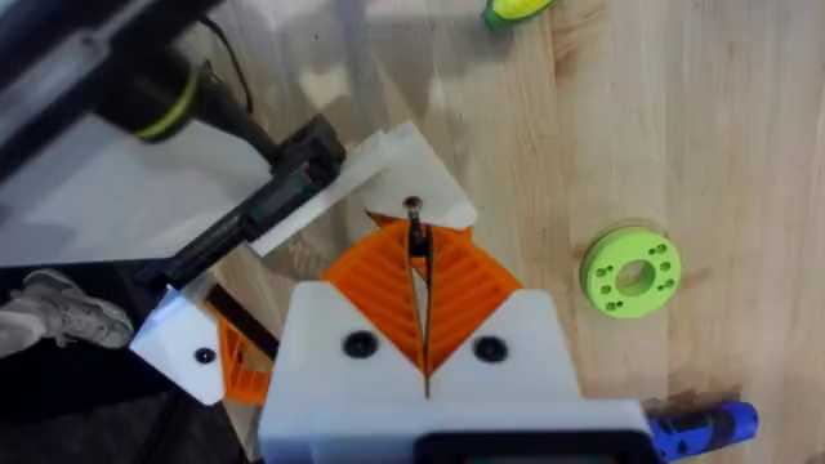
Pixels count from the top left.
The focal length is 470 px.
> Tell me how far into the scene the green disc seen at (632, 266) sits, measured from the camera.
17.5in
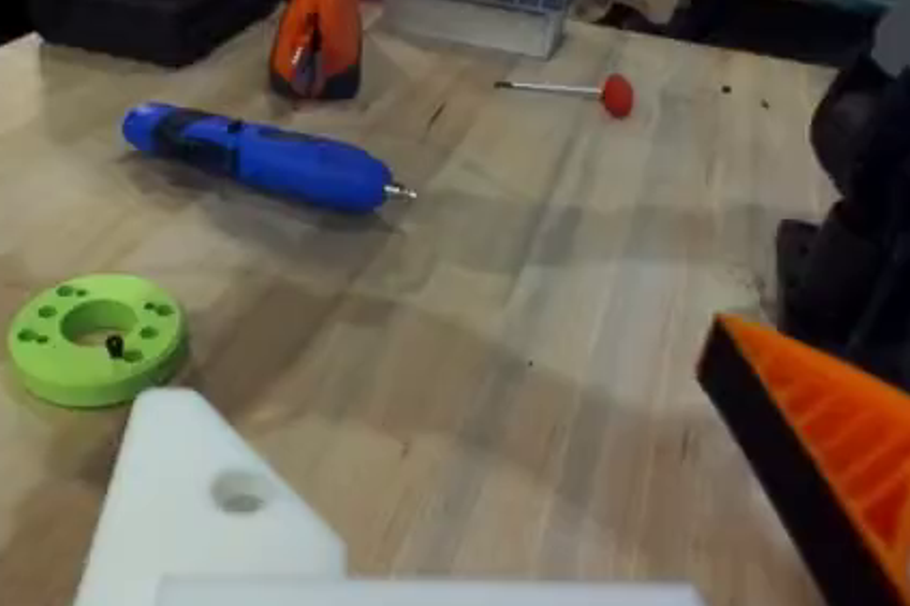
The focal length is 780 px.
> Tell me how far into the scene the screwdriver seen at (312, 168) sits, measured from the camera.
20.5in
